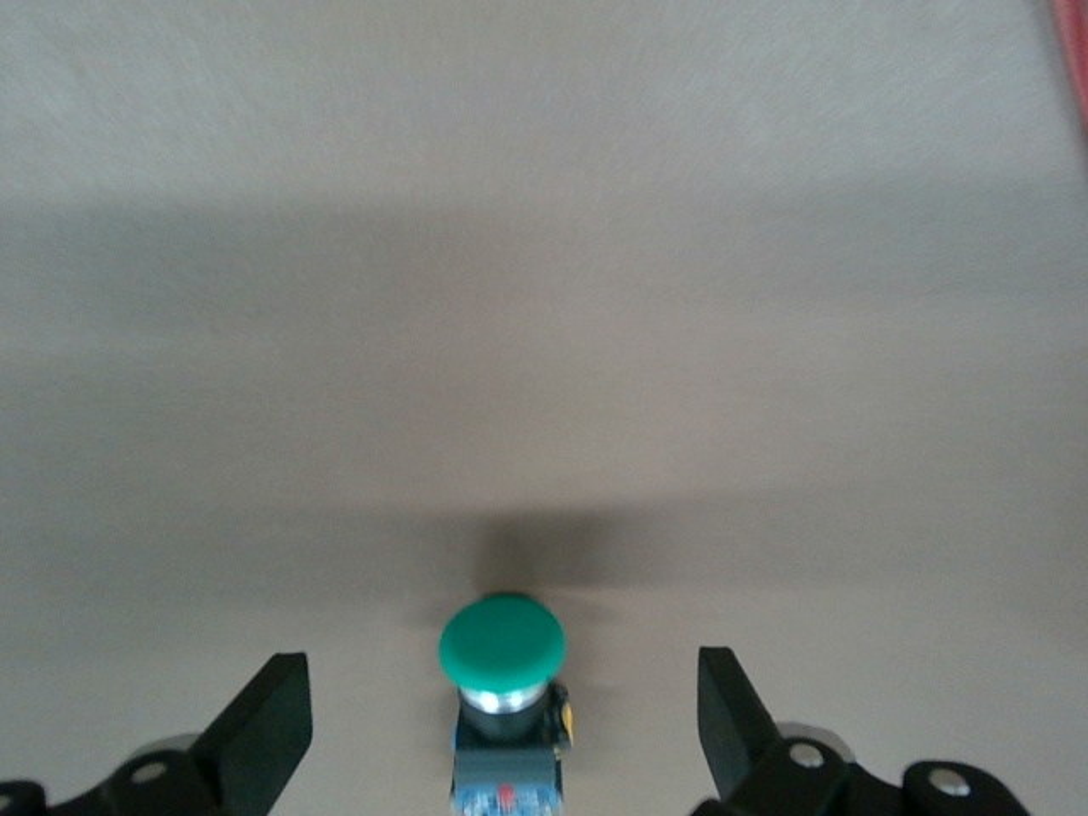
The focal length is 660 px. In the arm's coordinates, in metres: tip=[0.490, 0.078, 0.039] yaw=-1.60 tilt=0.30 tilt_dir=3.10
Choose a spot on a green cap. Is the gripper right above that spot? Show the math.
Green cap: at (504, 645)
Going straight down, the gripper lands at: (516, 546)
Offset right in the image: about -0.004 m
Offset up in the image: about -0.022 m
Image right, in the arm's axes = (cos(yaw), sin(yaw)) = (cos(-1.60), sin(-1.60)) = (-0.029, -1.000)
Image up, in the arm's axes = (-sin(yaw), cos(yaw)) = (1.000, -0.029)
Move = offset right * image right + offset up * image up = -0.004 * (-0.029, -1.000) + (-0.022) * (1.000, -0.029) = (-0.022, 0.005) m
Target = tip + move = (0.490, 0.078) + (-0.022, 0.005) = (0.468, 0.083) m
Length of the move = sqrt((-0.022)^2 + 0.005^2) = 0.023 m
Lined up (within 0.02 m)? 0.023 >= 0.02, so no
